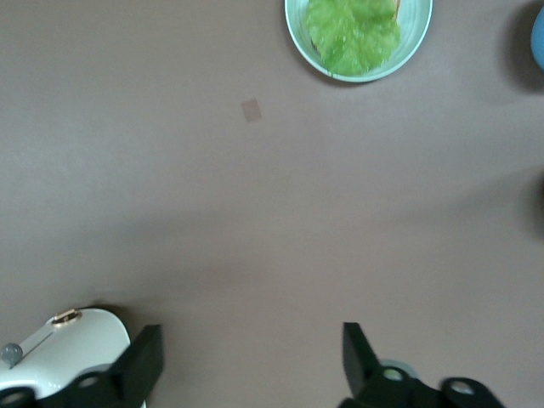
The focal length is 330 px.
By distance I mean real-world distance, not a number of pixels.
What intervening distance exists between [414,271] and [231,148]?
34.7 cm

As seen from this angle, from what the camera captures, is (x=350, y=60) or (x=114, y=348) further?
(x=114, y=348)

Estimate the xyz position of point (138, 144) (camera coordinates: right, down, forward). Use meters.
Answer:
(-0.201, -0.093, 0.487)

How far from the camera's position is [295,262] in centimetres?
52.1

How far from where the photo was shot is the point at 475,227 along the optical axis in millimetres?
515

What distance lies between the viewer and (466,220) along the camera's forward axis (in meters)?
0.513

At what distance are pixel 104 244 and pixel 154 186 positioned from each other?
0.403 ft

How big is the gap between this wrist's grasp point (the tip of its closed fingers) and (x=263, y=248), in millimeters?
352

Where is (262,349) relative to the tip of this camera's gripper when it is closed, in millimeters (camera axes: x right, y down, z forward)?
(-10, 174, 382)

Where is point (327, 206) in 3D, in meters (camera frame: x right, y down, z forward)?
(0.081, -0.002, 0.507)

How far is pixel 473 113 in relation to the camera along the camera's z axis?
1.595ft

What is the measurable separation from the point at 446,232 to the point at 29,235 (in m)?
0.652

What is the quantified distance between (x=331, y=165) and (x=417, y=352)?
34.9cm

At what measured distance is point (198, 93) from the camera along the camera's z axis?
1.561 feet

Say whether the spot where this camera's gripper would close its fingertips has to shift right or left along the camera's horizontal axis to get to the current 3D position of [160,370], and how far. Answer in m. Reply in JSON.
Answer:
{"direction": "left", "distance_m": 0.041}

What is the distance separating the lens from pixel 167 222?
1.663 feet

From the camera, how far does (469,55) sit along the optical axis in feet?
1.550

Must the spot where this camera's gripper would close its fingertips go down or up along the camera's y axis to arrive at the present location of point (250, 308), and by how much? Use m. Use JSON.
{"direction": "down", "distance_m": 0.100}

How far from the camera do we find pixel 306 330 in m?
0.541

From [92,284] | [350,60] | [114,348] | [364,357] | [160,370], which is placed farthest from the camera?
[92,284]

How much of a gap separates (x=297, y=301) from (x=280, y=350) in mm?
92

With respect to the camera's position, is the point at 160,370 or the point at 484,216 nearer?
the point at 160,370

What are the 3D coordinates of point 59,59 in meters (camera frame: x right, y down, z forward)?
(-0.306, -0.212, 0.465)

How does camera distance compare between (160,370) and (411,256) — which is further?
(411,256)

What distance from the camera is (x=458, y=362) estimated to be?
0.555m

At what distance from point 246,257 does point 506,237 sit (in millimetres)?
414

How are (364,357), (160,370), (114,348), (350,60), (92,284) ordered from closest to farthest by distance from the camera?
(364,357) < (160,370) < (350,60) < (114,348) < (92,284)
